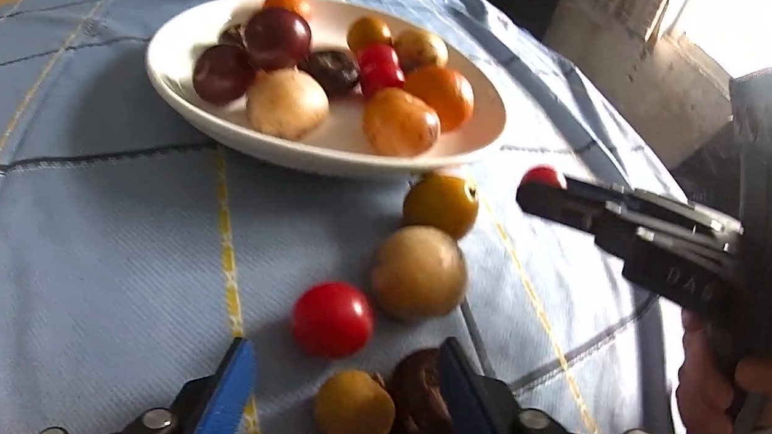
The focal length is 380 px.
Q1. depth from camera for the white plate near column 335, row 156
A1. 16.1cm

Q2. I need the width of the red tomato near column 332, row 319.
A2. 3.0cm

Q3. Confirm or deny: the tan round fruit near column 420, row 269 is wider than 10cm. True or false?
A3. false

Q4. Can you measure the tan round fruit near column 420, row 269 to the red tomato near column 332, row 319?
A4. 4.2cm

